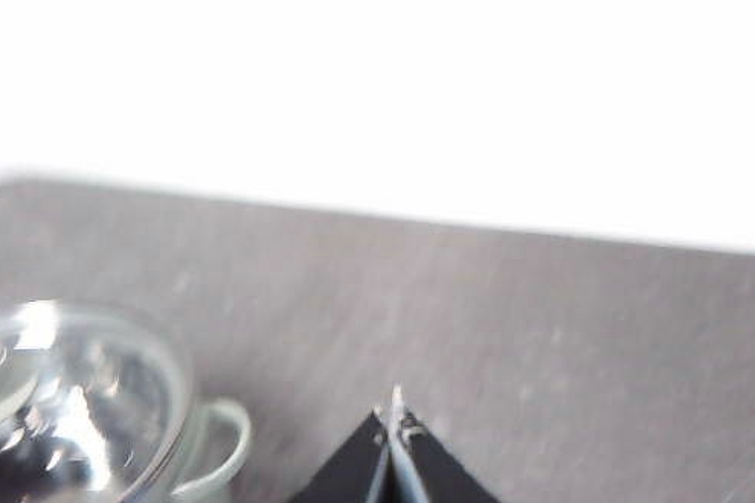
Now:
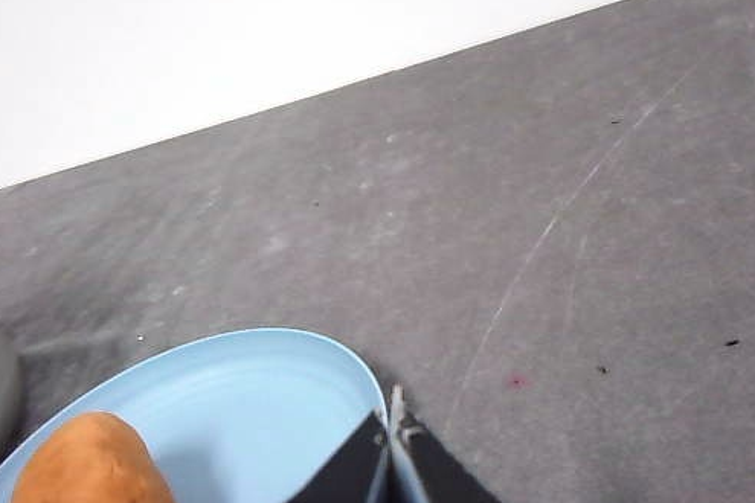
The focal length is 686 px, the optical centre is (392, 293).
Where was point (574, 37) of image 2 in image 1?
[754, 287]
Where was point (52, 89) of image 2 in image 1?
[274, 137]
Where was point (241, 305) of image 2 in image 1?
hidden
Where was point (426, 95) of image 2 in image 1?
[601, 291]
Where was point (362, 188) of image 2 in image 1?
[525, 393]
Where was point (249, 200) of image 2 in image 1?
[423, 349]
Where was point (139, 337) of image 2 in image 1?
hidden
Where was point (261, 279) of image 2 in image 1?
hidden
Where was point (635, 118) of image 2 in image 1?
out of view
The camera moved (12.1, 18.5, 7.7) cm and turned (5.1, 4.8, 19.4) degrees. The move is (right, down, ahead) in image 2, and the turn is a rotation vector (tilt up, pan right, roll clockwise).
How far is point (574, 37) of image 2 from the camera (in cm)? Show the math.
Match in image 1: (754, 287)
Lens distortion: small
Corrected for the turn = (754, 287) rotated by (-5.1, -4.8, -19.4) degrees = (672, 240)
Disparity in y = 240 - 37 = 203 px
Pixels from centre = 240 - 293 = -53 px
Depth = (focal length * move down - pixels from centre * move ahead) / disparity = (686 * 18.5 - (-53) * 7.7) / 203 = (12691 - (-408.1)) / 203 = 13099.1 / 203 = 64.5 cm
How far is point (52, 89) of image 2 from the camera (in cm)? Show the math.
Match in image 1: (274, 137)
Lens distortion: small
Corrected for the turn = (274, 137) rotated by (-5.1, -4.8, -19.4) degrees = (181, 254)
Disparity in y = 254 - 89 = 165 px
Pixels from centre = 254 - 293 = -39 px
Depth = (focal length * move down - pixels from centre * move ahead) / disparity = (686 * 18.5 - (-39) * 7.7) / 165 = (12691 - (-300.3)) / 165 = 12991.3 / 165 = 78.7 cm
